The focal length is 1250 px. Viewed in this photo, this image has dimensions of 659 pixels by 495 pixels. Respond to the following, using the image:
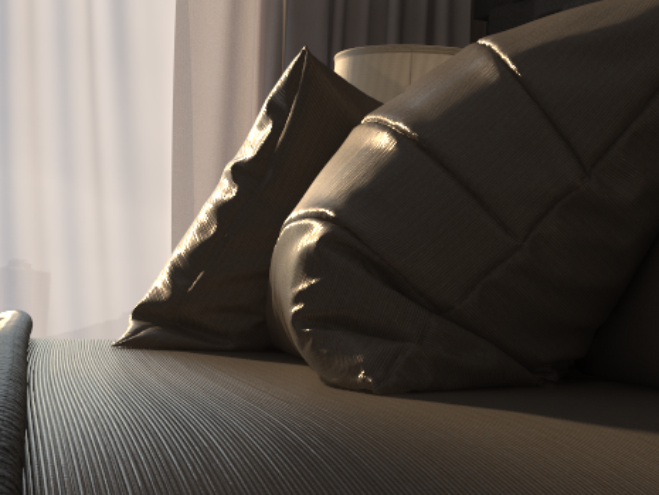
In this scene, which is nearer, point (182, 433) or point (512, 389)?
point (182, 433)

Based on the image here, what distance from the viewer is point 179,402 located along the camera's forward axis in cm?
93

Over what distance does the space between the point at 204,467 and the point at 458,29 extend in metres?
3.58

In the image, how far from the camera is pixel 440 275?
44.5 inches

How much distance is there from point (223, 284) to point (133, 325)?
14cm

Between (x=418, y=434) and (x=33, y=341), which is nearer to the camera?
(x=418, y=434)

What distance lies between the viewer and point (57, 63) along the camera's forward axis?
12.2 ft

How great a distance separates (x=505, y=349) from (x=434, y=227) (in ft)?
0.44

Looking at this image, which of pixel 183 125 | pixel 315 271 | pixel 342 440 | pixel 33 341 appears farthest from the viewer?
pixel 183 125

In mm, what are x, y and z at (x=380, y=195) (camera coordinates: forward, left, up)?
(1166, -48, 49)

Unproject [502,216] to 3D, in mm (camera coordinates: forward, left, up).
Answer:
(1131, -158, 28)

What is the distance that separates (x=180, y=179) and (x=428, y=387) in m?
2.81

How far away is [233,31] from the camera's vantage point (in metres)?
3.87

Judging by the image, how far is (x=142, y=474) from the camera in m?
0.67

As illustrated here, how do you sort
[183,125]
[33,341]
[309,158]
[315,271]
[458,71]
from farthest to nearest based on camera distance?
1. [183,125]
2. [33,341]
3. [309,158]
4. [458,71]
5. [315,271]

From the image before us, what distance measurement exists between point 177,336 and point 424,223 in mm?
570

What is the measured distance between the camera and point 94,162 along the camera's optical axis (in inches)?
147

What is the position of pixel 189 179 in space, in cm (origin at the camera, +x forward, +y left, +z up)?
(383, 42, 21)

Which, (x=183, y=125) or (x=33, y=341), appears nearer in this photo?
(x=33, y=341)

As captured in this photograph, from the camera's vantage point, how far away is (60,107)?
3.72 m

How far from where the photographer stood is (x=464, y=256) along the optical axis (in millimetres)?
1132

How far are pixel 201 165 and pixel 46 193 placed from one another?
1.52 ft

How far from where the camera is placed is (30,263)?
12.0ft
